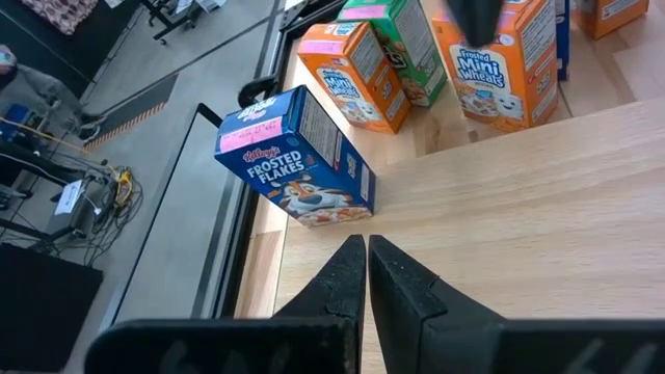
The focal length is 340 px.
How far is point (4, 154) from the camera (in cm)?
256.0
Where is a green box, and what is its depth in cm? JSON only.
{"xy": [396, 17], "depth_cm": 29.4}
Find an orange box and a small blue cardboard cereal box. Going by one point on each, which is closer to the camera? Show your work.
Orange box: pixel (340, 52), depth ≈ 30.1 cm
Small blue cardboard cereal box: pixel (285, 149), depth ≈ 22.1 cm
Compare the depths: 22.1 < 30.1
Closer to the camera: small blue cardboard cereal box
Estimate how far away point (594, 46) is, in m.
0.310
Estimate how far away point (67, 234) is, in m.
2.635
